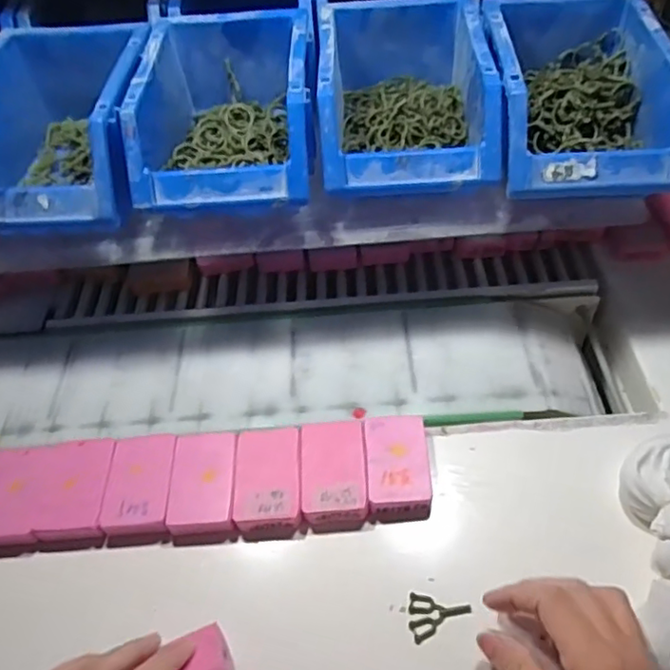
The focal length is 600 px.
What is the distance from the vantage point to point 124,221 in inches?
16.84

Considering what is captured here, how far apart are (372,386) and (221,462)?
5.03 inches

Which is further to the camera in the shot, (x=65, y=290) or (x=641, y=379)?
(x=65, y=290)

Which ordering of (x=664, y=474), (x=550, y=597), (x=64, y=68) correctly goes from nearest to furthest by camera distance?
1. (x=550, y=597)
2. (x=664, y=474)
3. (x=64, y=68)

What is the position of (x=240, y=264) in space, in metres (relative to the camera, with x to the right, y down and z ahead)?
(-0.088, -0.065, 0.570)

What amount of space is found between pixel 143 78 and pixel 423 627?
0.415 metres

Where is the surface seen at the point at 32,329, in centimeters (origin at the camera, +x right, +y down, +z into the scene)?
(-27.3, -0.4, 55.4)

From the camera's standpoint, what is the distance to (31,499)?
41.6 centimetres

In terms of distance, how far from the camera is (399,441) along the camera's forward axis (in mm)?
422

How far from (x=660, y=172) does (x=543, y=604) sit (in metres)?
0.291

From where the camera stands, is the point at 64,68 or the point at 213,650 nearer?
the point at 213,650

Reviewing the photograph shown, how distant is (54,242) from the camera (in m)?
0.456

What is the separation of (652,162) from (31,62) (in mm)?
483

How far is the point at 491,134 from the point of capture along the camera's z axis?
0.409 metres

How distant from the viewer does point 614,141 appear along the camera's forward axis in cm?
43.3

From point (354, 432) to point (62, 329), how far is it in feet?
0.959

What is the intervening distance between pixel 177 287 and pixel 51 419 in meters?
0.161

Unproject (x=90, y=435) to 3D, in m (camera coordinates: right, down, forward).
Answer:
(-0.187, 0.078, 0.462)

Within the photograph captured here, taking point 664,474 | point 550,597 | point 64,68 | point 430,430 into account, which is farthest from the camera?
point 64,68

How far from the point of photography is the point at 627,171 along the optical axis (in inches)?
15.78

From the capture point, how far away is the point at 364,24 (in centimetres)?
50.1

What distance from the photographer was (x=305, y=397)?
1.527ft
